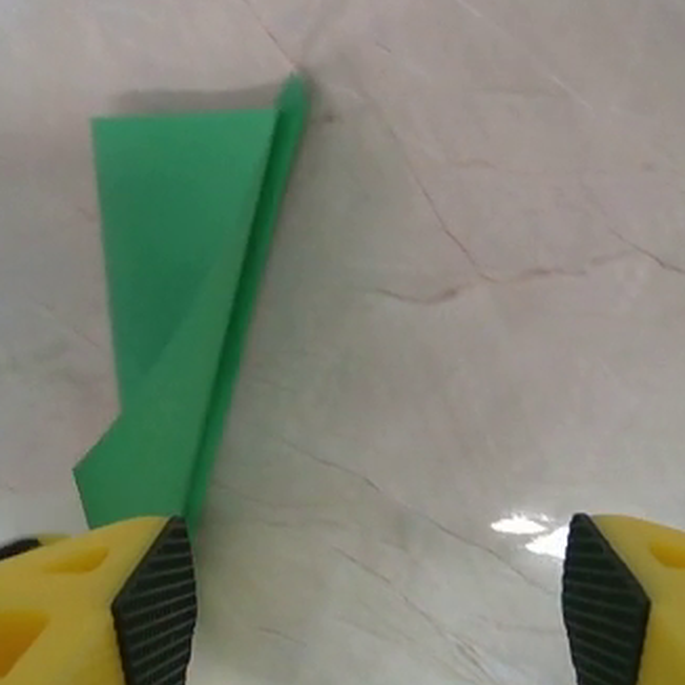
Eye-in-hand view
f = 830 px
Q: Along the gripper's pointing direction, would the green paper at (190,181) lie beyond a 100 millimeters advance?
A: yes
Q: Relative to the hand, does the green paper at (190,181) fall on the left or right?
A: left
